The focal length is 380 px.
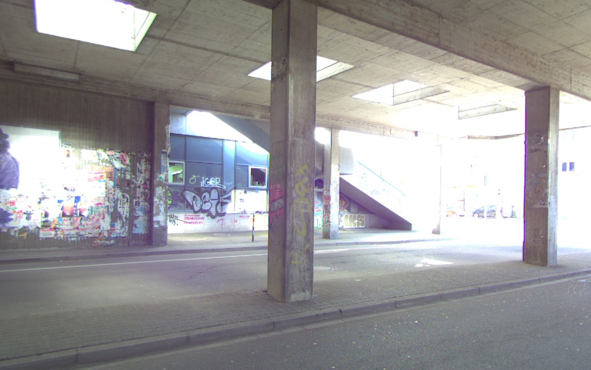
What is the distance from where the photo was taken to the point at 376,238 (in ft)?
52.2

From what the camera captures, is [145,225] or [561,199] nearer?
[145,225]

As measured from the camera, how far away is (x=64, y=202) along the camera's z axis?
10.9m

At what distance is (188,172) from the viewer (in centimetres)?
1641

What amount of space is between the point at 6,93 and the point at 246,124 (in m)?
7.75

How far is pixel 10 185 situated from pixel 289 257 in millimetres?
9207

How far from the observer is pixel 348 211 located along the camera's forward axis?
69.9 feet

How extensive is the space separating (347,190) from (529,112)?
1153cm

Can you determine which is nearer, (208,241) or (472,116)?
(208,241)

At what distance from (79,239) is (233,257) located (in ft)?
16.0

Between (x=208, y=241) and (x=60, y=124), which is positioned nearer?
(x=60, y=124)

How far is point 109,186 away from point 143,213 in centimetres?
125

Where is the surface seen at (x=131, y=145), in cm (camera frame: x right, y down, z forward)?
(-517, -118, 1195)

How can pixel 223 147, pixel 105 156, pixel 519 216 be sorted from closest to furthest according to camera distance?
1. pixel 519 216
2. pixel 105 156
3. pixel 223 147

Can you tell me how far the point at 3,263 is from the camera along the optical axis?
850 centimetres

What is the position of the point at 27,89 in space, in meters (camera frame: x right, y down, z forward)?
(-7.43, -2.54, 10.54)

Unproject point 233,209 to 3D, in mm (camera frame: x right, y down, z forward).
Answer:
(-2855, 1109, 17482)

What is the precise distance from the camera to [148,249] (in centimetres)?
1097

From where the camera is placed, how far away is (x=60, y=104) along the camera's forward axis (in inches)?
430

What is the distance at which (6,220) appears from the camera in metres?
10.2

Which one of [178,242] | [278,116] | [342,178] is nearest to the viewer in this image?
[278,116]

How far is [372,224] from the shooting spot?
21.6m

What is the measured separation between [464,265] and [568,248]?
707 cm
